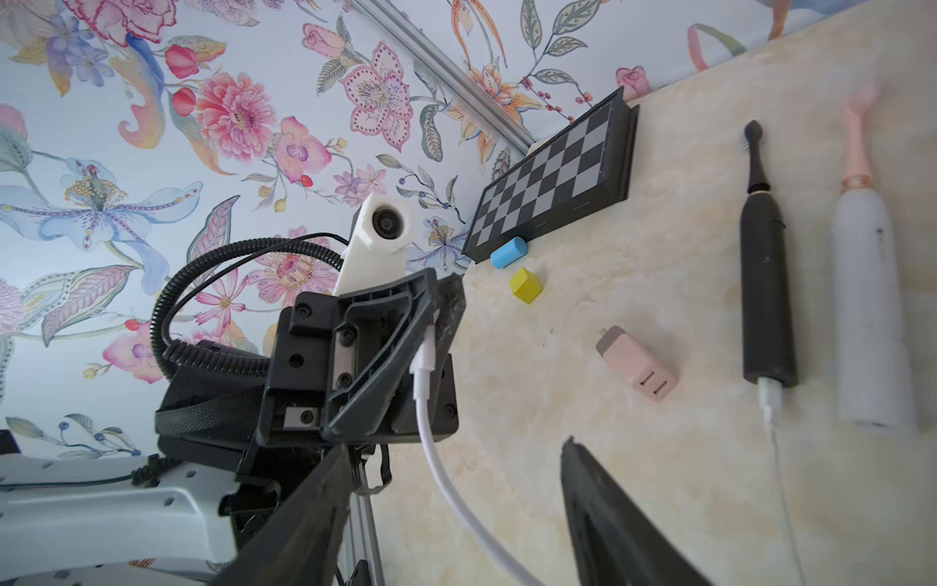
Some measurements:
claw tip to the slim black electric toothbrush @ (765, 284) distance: 9.4 in
